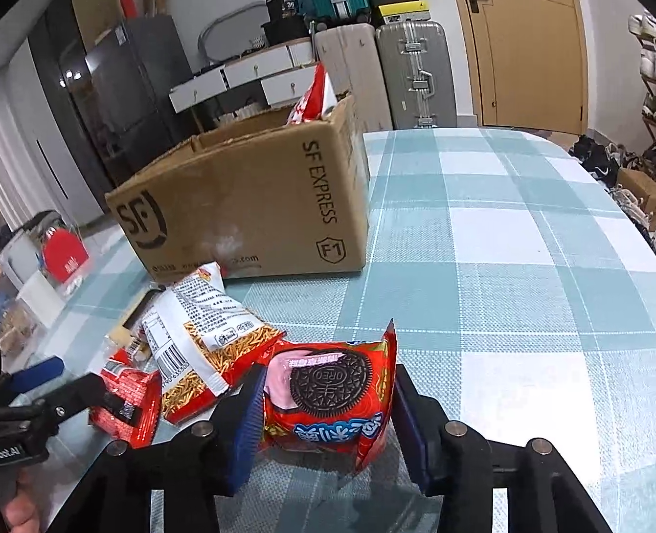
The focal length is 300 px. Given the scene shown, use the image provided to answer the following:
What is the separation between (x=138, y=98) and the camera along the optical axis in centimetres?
173.6

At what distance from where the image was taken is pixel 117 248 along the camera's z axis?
17.59 inches

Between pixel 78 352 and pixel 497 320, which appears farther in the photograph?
pixel 78 352

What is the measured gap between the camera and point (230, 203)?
0.207 m

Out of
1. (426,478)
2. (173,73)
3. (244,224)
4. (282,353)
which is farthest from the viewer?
(173,73)

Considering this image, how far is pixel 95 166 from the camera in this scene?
2.285m

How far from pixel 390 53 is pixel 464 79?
80.3 cm

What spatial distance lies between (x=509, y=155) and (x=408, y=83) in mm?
1445

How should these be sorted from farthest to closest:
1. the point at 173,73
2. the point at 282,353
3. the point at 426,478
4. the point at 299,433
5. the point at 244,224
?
the point at 173,73, the point at 244,224, the point at 282,353, the point at 299,433, the point at 426,478

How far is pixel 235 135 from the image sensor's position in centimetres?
34.1

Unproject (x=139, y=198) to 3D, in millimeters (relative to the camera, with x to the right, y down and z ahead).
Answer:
(-161, -62, 217)

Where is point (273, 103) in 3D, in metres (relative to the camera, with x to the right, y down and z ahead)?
(-0.349, -1.064, 1.724)

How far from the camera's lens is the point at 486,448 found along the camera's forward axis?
6.1 cm

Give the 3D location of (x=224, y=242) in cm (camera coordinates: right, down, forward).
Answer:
(-8.4, -2.0, 23.3)

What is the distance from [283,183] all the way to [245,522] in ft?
0.665

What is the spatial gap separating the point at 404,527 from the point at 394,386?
7.6 cm

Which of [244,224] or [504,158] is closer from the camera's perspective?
[244,224]

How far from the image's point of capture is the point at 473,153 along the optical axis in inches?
14.71

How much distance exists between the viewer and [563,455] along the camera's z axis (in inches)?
3.72

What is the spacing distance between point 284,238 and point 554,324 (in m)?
0.201

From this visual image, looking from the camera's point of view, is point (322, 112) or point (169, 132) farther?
point (169, 132)

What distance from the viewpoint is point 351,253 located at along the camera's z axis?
218 mm

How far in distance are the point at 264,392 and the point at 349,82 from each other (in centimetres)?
185.0
